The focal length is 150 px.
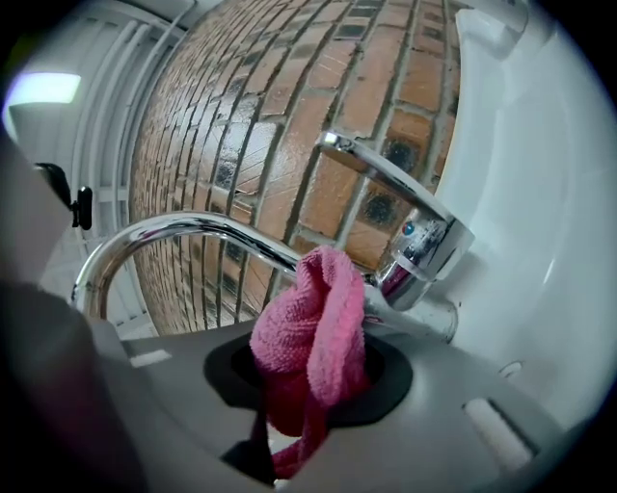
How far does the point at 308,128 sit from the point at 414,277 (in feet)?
0.621

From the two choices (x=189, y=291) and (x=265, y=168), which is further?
(x=189, y=291)

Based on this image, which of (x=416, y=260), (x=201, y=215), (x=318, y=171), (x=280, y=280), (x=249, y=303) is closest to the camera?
(x=416, y=260)

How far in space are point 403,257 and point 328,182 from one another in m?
0.120

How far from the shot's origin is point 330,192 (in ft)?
0.526

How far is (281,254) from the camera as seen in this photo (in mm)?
109

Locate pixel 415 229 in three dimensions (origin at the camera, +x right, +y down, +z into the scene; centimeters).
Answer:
(5.5, -0.8, 6.6)

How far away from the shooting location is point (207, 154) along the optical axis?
217 mm

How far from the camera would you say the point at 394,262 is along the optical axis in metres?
0.078

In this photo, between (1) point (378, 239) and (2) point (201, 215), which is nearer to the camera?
(2) point (201, 215)

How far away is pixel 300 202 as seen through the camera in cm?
17.5

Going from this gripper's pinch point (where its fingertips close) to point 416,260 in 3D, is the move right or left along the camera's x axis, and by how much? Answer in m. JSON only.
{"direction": "right", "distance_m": 0.063}

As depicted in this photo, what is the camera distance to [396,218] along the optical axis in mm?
141

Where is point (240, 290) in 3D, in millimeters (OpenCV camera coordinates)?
(-130, 86, 250)

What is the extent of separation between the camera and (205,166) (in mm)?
223

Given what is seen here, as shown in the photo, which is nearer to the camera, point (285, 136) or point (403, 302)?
point (403, 302)

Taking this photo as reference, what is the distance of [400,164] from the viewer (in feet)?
0.418

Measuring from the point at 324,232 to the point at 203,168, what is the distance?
0.869 feet

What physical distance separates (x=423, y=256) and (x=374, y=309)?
0.056 meters

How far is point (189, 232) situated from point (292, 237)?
11.6cm

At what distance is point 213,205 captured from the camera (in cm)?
23.2

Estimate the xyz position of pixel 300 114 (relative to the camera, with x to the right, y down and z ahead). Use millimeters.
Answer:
(-13, -166, 149)

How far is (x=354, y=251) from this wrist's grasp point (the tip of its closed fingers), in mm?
92

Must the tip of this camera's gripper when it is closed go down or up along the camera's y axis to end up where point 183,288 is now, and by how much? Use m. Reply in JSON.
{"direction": "down", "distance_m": 0.085}

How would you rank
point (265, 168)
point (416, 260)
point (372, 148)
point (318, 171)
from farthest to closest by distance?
point (265, 168)
point (318, 171)
point (372, 148)
point (416, 260)

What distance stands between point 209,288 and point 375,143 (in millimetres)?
404

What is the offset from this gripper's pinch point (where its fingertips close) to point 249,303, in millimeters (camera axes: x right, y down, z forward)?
(-107, 59, 143)
